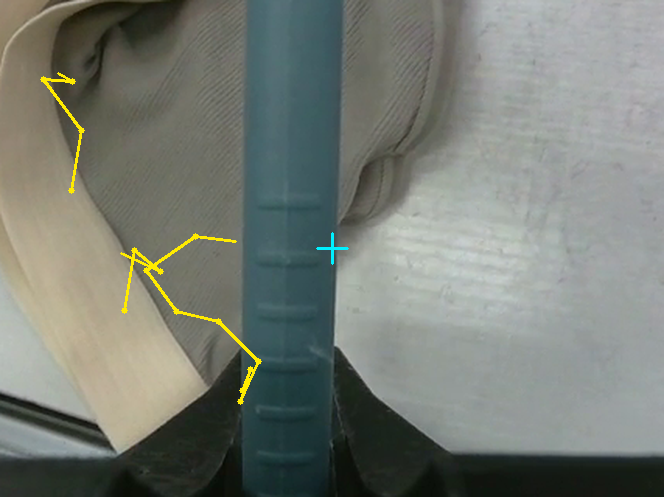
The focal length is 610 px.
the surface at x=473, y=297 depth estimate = 19 cm
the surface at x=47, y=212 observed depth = 21 cm
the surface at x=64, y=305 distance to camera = 20 cm
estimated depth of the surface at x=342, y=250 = 21 cm
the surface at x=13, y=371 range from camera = 23 cm
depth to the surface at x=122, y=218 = 23 cm
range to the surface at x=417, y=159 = 21 cm
